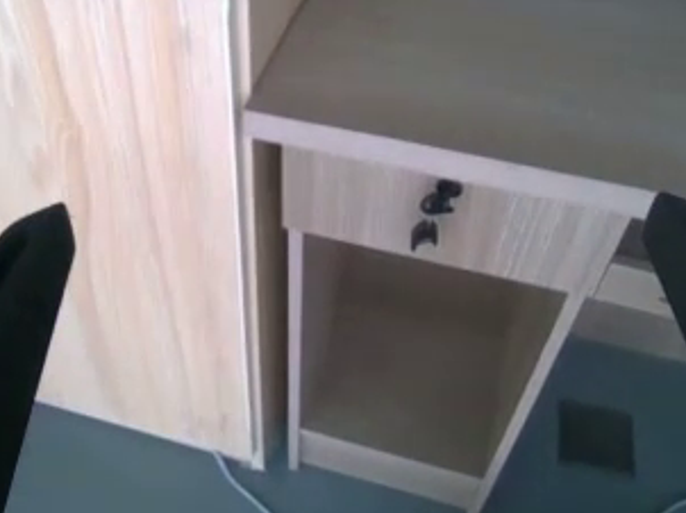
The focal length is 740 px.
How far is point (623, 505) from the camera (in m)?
1.007
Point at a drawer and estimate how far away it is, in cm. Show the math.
Location: (541, 241)
Opposite edges: (284, 188), (608, 256)
Size in pixels = √((608 - 284)² + (256 - 188)²) = 331 px
Physical size ≈ 26.6 cm
Distance = focal length · physical size / size in pixels = 740 · 26.6 / 331 = 59.5 cm
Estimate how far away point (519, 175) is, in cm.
53.4
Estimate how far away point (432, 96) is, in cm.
57.8
